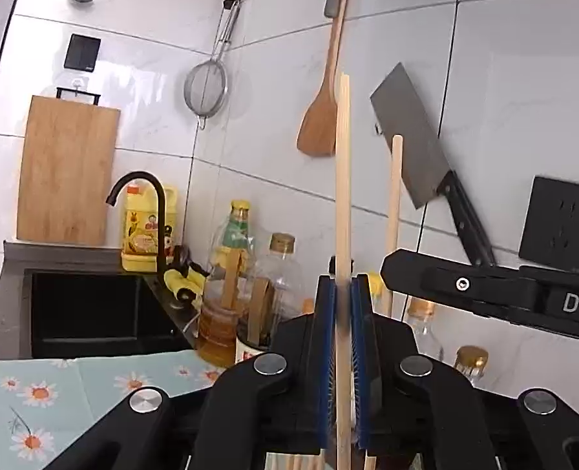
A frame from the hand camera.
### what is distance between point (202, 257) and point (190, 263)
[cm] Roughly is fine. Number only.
4

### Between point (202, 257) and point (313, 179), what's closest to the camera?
point (313, 179)

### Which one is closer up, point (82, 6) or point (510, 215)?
point (510, 215)

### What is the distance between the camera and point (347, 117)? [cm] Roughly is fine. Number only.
13

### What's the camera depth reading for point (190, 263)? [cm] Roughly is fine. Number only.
104

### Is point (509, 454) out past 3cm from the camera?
yes

